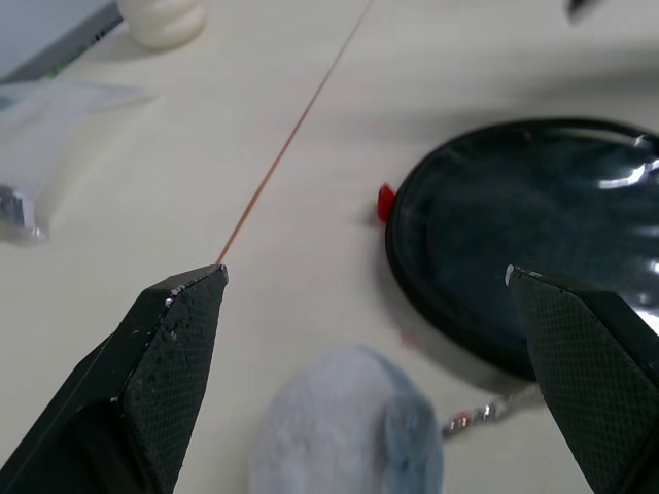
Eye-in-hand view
Depth reading at the small grey round pouch at 345,433? Tell me briefly.
Answer:
That's 12.3 cm.
Let me know whether the spot at pixel 142,114 is farther from the camera than 59 cm. True or false?
Answer:
false
What's the camera depth reading for the spot at pixel 147,450? Tell me briefly.
Answer:
6.1 cm from the camera.
How far back from the spot at pixel 404,215 is the spot at pixel 241,193 along the optical axis? Tell me briefly.
Answer:
It's 5.6 cm farther away.
